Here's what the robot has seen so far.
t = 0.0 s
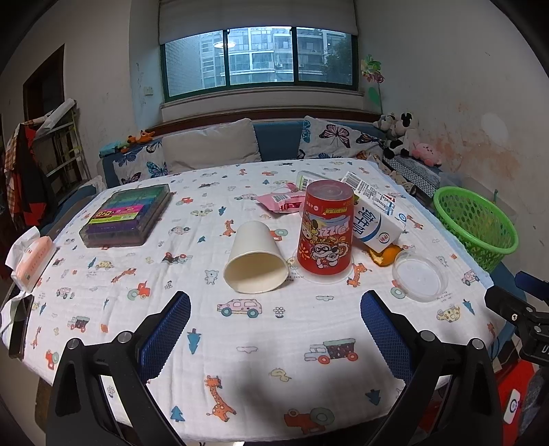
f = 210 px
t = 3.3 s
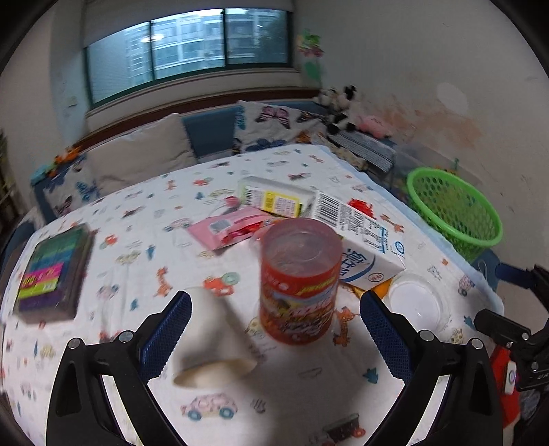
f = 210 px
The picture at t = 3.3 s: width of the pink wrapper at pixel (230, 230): 4.4 cm
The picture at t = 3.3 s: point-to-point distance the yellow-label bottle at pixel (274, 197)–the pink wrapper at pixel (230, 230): 8.5 cm
